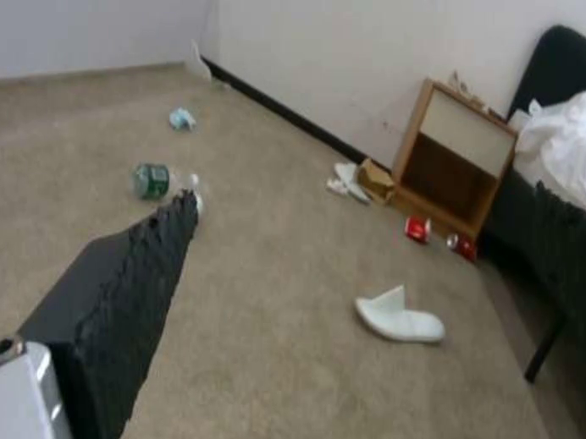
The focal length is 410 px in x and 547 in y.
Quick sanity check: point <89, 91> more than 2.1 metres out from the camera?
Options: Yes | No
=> No
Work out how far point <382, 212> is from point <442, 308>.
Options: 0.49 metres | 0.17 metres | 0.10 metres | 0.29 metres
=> 0.49 metres
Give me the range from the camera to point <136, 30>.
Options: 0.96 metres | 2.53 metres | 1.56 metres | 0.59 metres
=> 1.56 metres
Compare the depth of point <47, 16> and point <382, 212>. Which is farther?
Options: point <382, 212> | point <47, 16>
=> point <382, 212>
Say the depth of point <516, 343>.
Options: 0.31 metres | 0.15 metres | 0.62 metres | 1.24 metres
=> 1.24 metres
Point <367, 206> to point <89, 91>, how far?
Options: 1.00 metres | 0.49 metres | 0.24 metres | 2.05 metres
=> 1.00 metres
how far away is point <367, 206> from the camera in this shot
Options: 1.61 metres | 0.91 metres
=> 1.61 metres
